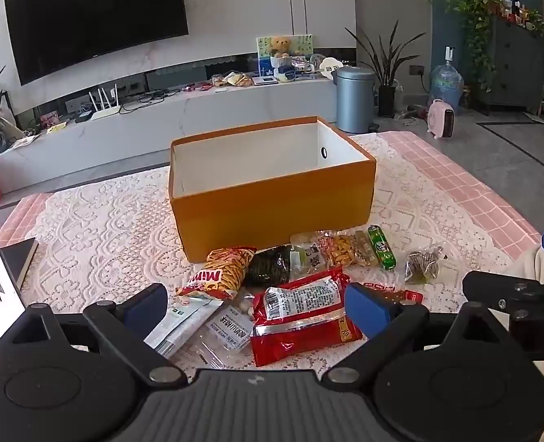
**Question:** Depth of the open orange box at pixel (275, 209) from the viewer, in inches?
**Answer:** 16.3in

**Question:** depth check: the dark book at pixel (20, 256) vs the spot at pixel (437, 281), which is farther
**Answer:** the dark book at pixel (20, 256)

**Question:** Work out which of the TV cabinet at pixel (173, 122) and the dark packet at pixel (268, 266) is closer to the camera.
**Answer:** the dark packet

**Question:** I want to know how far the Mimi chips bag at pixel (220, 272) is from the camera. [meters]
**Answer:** 0.348m

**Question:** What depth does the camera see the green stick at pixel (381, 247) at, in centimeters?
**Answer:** 41.1cm

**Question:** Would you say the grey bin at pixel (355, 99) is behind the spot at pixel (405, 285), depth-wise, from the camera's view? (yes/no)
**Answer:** yes

